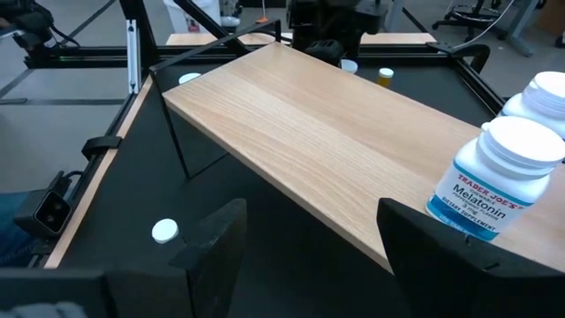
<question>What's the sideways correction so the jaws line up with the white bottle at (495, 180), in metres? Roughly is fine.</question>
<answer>right by 0.12 metres</answer>
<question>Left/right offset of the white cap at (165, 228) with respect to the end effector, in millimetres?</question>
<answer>left by 138 millimetres</answer>
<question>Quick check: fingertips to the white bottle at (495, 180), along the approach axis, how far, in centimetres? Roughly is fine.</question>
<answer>6 centimetres</answer>
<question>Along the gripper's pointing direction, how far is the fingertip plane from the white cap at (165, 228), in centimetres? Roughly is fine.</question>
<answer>17 centimetres</answer>
